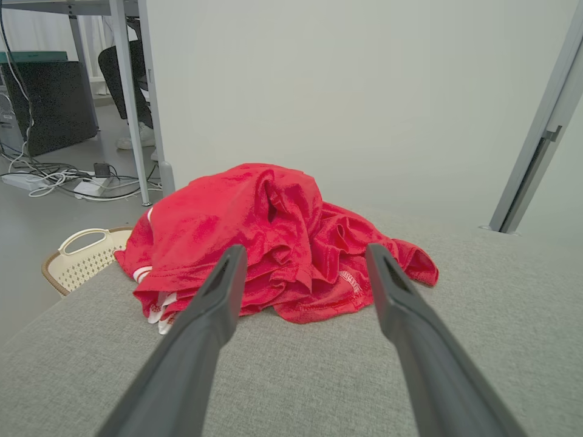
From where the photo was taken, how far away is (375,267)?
0.285ft

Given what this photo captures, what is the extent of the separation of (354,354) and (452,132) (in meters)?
0.625

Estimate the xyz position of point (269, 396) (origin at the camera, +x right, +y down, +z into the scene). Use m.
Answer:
(-0.014, 0.116, 0.191)

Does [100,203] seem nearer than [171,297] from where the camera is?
No

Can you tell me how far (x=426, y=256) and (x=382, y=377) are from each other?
0.129m

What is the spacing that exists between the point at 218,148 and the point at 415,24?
573 mm

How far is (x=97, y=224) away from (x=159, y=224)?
0.979 m

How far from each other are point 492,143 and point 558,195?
0.200 metres

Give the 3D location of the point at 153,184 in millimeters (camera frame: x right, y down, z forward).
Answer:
(-610, -153, 1388)

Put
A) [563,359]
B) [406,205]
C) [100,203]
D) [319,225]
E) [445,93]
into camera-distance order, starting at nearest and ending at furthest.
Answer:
[563,359] < [319,225] < [445,93] < [406,205] < [100,203]

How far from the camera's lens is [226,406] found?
18.7cm

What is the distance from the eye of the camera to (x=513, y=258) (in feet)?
1.119

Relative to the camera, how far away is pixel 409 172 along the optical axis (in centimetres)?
73.1

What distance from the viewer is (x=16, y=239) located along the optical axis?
3.273 feet

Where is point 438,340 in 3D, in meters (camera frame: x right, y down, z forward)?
(0.032, 0.027, 0.063)

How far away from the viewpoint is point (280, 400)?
0.618 ft

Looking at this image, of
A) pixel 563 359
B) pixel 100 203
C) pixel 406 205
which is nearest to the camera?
pixel 563 359

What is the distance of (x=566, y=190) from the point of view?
62.6 centimetres

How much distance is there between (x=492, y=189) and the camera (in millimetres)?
682

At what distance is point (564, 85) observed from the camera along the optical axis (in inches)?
22.08

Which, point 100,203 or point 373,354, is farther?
point 100,203

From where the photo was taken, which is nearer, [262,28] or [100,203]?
[262,28]

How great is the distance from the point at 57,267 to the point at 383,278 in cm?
78.3
